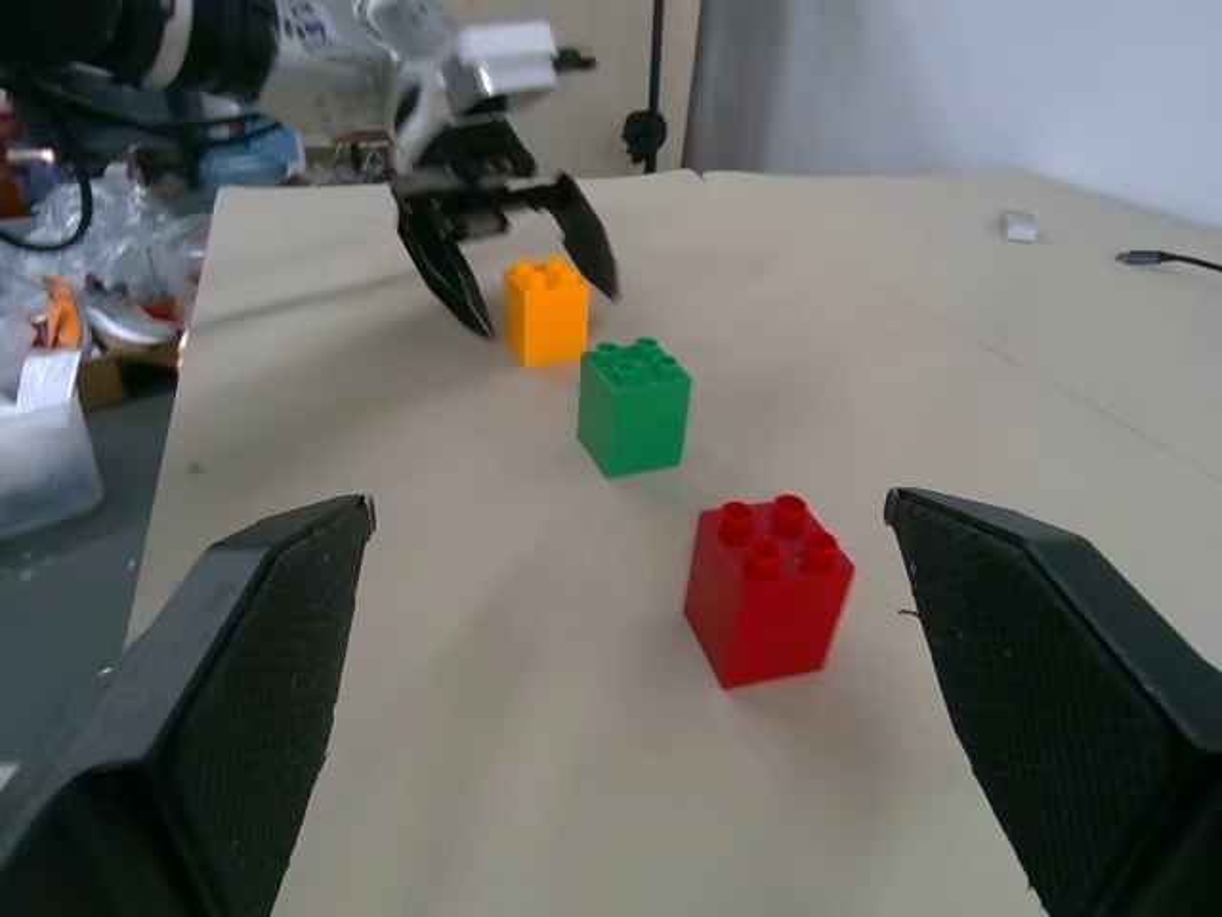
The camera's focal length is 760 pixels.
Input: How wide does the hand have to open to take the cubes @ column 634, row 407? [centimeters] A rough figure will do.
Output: 4 centimeters.
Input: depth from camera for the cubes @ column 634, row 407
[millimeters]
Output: 265 millimeters.
